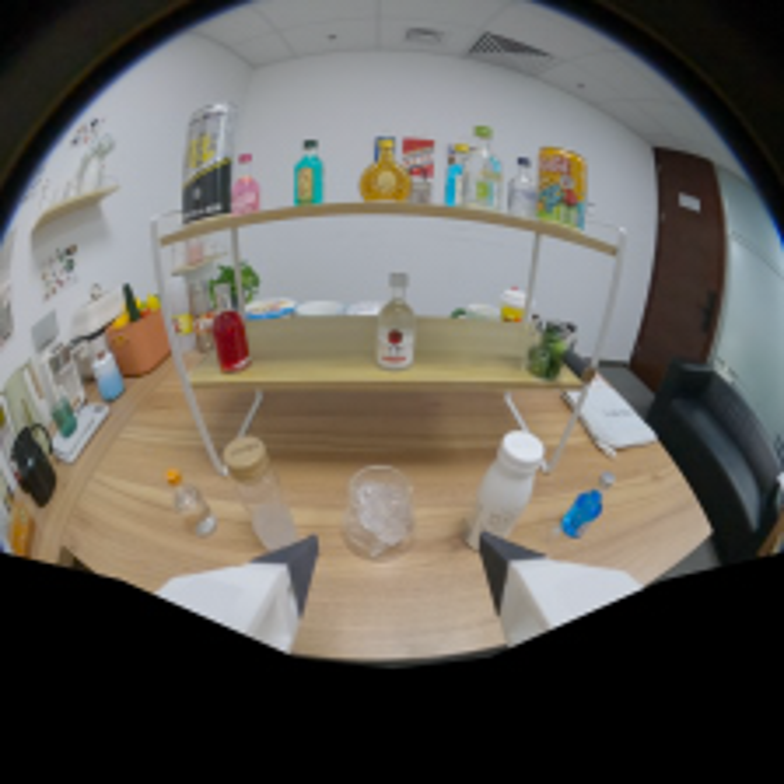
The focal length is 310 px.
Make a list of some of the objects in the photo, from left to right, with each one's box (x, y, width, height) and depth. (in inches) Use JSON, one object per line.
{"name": "wooden two-tier shelf", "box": [150, 203, 476, 269], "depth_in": 14.2}
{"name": "small bottle with orange cap", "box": [164, 469, 53, 67], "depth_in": 10.8}
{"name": "red liquid bottle", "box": [214, 284, 38, 87], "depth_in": 11.2}
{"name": "white bottle", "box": [224, 438, 74, 112], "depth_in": 8.9}
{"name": "teal bottle", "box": [294, 140, 28, 66], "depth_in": 11.3}
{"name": "glass of ice", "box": [343, 466, 70, 94], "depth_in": 12.4}
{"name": "yellow liquor bottle", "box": [360, 140, 50, 63], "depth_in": 11.9}
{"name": "clear liquor bottle", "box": [378, 273, 38, 98], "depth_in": 11.5}
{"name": "small blue bottle", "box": [444, 144, 25, 62], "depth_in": 11.8}
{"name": "white bottle", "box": [466, 430, 76, 120], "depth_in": 9.6}
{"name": "clear liquor bottle", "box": [466, 126, 38, 84], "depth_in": 8.5}
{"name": "white bottle", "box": [508, 158, 31, 59], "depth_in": 11.8}
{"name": "small blue bottle", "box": [560, 472, 56, 67], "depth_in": 11.3}

